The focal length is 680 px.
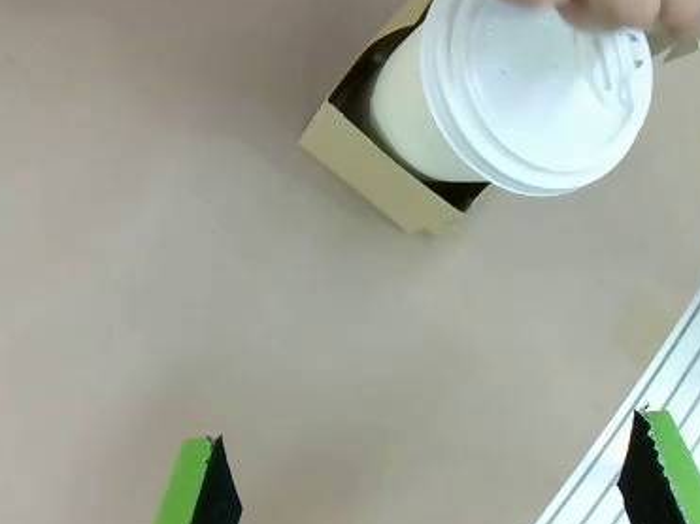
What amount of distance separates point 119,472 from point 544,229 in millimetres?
289

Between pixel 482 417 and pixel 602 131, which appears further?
pixel 482 417

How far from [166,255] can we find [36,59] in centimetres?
13.8

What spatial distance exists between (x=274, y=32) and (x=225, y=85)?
0.043 meters

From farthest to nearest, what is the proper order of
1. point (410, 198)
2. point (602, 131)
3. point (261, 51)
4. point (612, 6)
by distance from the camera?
point (261, 51), point (410, 198), point (602, 131), point (612, 6)

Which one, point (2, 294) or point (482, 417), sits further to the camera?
point (482, 417)

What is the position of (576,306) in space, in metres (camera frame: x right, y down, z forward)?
(0.142, 0.028, 0.415)

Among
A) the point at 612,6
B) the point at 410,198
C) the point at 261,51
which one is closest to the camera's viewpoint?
the point at 612,6

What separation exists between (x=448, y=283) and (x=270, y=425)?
0.131 metres

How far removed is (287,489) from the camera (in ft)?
1.219

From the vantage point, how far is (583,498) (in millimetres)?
562

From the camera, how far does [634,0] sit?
7.24 inches

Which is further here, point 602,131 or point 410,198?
point 410,198

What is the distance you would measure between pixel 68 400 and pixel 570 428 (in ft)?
0.992

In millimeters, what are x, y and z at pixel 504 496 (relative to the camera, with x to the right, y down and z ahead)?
(95, 146, 399)

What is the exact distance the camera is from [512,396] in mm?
403

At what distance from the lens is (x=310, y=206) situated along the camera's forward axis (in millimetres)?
382

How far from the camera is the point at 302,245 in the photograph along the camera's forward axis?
0.380m

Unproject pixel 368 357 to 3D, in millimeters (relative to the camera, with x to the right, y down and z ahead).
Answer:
(10, 54, 385)

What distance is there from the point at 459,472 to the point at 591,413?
9.7cm

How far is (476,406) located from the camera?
1.305 feet

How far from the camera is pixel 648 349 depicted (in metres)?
0.425

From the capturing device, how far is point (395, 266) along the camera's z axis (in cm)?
39.1
